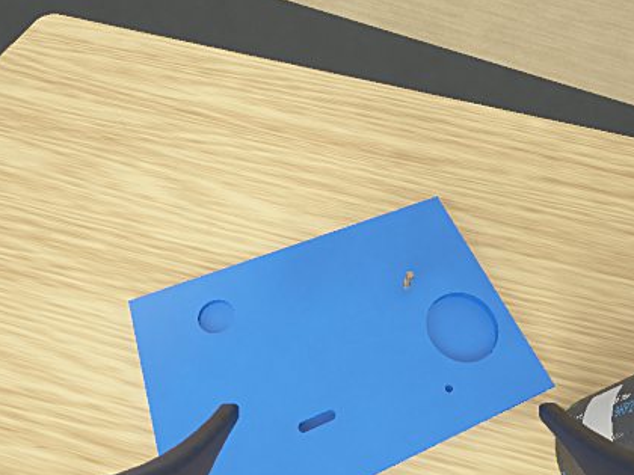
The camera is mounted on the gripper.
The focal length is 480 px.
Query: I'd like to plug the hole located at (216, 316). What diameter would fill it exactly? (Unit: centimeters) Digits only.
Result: 2.1
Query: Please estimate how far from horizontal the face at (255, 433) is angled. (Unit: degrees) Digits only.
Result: 0
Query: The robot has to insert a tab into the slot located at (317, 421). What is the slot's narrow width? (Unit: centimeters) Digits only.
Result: 0.6
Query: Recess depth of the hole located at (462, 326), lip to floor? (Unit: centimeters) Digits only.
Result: 0.7
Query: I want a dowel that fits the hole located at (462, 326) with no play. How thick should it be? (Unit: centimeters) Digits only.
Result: 4.4
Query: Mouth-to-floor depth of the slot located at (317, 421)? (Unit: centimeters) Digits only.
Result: 0.7
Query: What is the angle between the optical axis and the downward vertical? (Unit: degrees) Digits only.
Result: 30
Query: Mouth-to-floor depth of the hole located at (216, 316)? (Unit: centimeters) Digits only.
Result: 0.5
